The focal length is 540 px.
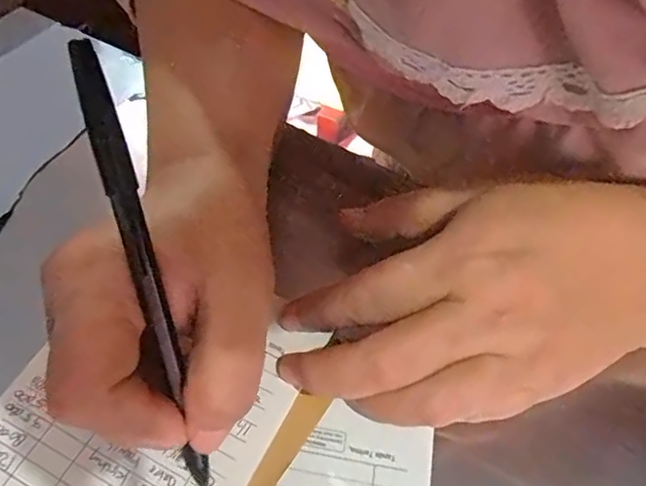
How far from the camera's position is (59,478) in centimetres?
19.4

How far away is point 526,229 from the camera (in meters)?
0.202

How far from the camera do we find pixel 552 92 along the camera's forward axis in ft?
0.688

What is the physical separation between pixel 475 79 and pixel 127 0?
202 mm

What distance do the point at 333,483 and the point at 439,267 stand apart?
0.296 ft

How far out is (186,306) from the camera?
174 mm

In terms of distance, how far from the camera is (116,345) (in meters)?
0.155

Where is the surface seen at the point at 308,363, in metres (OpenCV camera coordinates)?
(-0.006, 0.046, 0.205)

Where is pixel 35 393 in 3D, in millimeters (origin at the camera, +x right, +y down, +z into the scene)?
(-118, 62, 213)

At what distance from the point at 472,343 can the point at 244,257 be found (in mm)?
86

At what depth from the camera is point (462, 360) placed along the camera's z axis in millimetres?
191

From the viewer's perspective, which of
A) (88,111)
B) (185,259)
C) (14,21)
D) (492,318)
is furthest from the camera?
(14,21)

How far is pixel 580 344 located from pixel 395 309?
0.069 meters

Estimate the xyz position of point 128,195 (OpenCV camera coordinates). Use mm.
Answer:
(-57, -14, 155)

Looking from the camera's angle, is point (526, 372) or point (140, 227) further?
point (526, 372)

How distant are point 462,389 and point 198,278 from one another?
0.324ft

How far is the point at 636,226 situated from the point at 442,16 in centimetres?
10.5

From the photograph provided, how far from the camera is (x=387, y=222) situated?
0.245 m

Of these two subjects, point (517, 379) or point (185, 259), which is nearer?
point (185, 259)

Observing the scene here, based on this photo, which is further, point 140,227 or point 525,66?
point 525,66

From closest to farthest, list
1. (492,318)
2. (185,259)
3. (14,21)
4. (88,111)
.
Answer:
(88,111) < (185,259) < (492,318) < (14,21)

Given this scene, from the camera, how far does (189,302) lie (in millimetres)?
174

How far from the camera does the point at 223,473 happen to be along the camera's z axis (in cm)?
19.8
